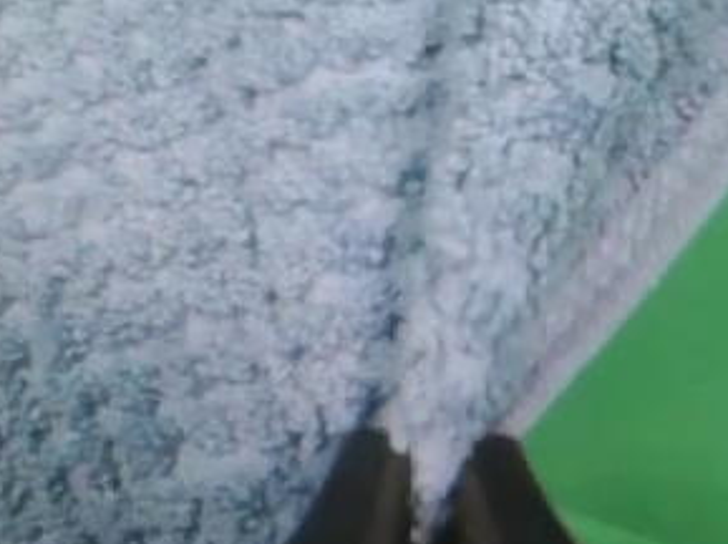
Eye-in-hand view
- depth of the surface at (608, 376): 174 mm.
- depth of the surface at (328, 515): 100 mm.
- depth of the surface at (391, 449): 112 mm.
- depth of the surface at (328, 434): 137 mm.
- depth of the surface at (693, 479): 174 mm.
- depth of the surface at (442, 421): 119 mm.
